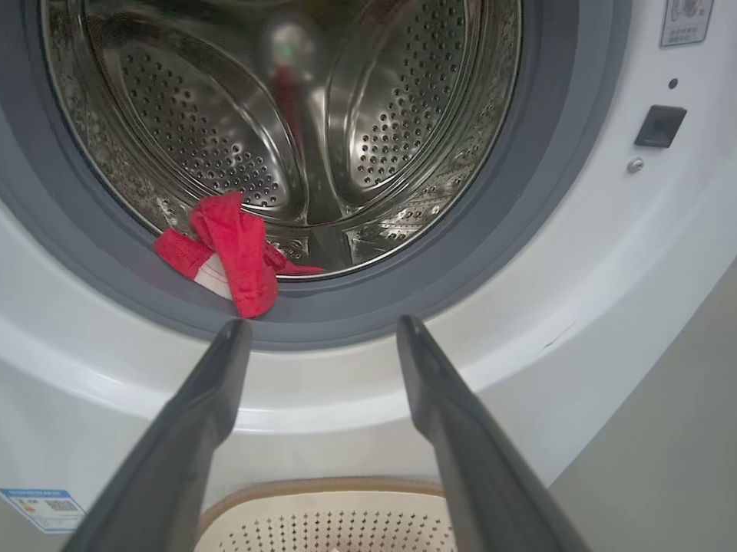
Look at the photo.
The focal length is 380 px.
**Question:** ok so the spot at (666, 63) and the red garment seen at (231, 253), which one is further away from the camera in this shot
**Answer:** The red garment seen at (231, 253)

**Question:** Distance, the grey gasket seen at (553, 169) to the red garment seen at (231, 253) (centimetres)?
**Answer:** About 21.0 centimeters

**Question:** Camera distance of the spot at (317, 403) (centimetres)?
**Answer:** About 30.9 centimeters

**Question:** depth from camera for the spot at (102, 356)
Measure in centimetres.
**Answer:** About 25.4 centimeters

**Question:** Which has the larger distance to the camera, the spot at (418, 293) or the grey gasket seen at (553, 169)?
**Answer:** The spot at (418, 293)

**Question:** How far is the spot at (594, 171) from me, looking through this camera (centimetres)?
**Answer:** About 23.0 centimeters

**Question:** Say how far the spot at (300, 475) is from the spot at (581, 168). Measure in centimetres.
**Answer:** About 34.0 centimeters

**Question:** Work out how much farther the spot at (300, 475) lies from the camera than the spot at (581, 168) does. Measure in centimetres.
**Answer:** About 12.0 centimeters

